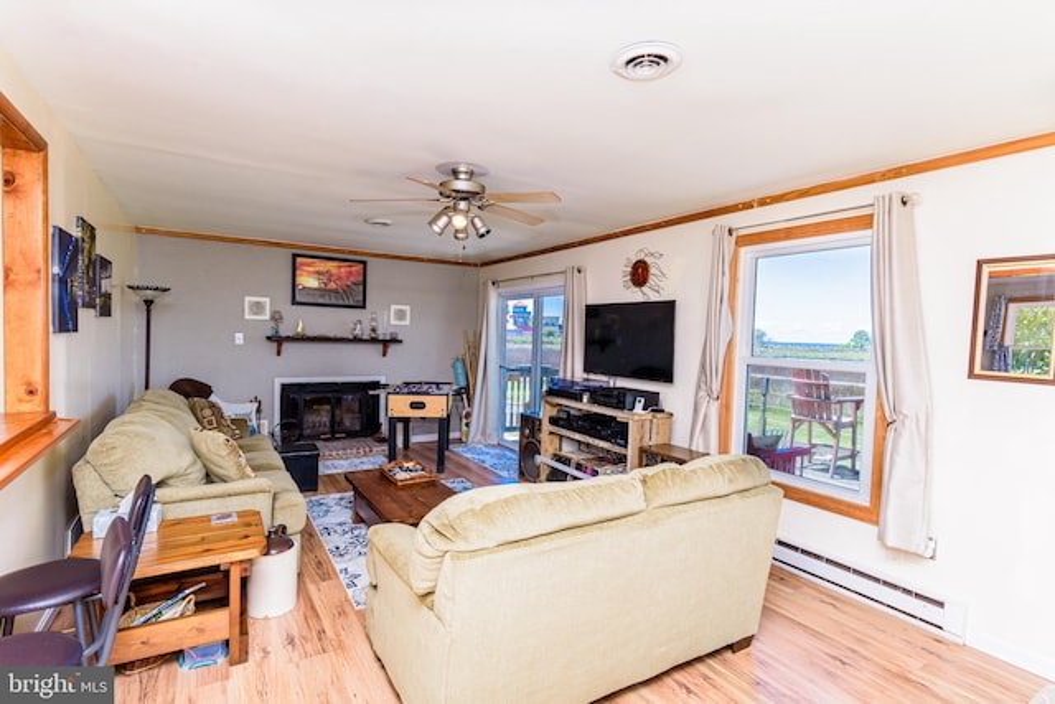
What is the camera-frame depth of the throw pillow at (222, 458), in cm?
295.1
